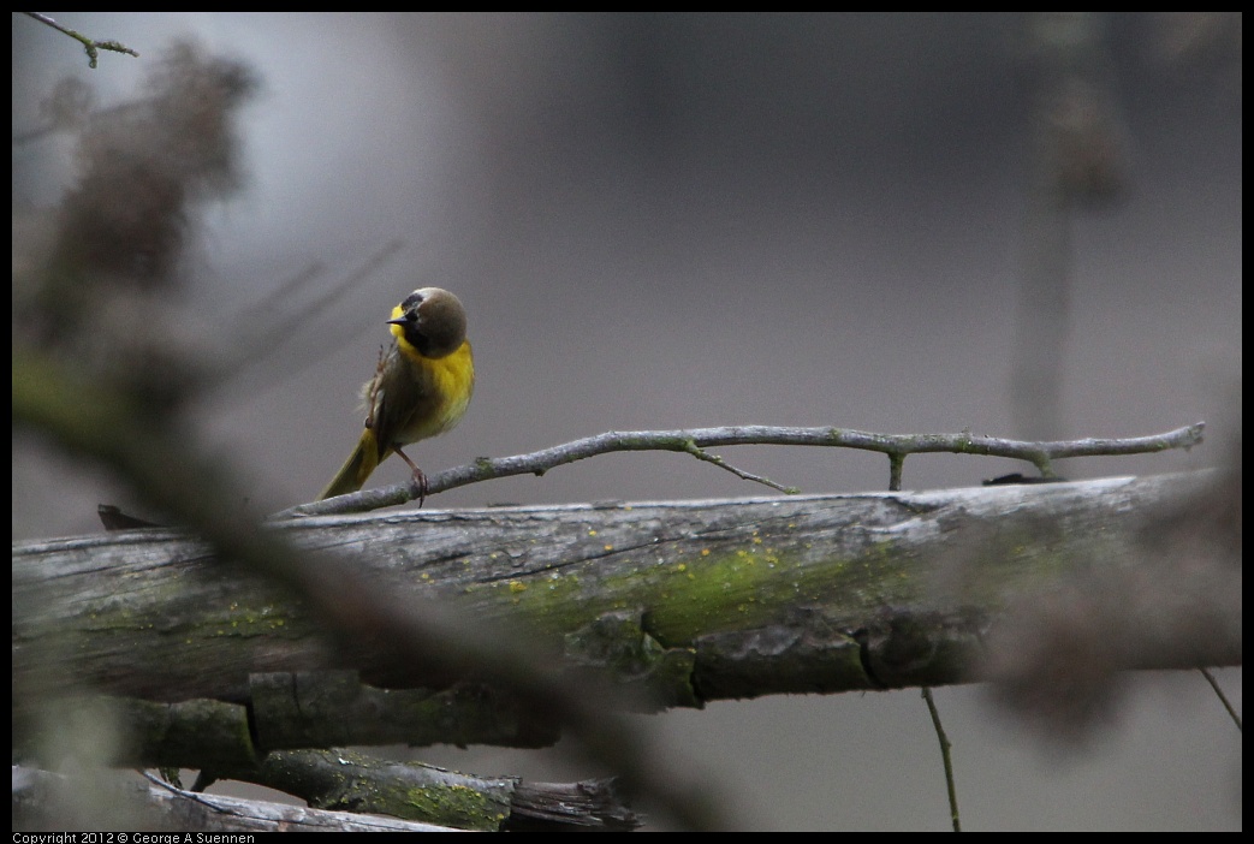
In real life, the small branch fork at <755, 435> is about 54.2 cm long.
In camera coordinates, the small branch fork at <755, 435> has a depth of 89.1 cm.
